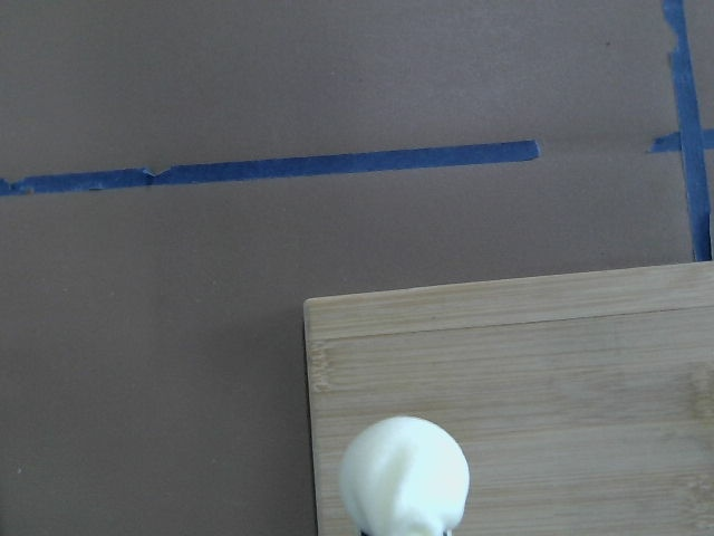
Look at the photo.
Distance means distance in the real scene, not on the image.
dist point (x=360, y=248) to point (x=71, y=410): 166 millimetres
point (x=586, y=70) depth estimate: 258 millimetres
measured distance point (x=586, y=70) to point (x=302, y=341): 195 millimetres
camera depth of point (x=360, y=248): 256 millimetres
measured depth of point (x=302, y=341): 252 millimetres
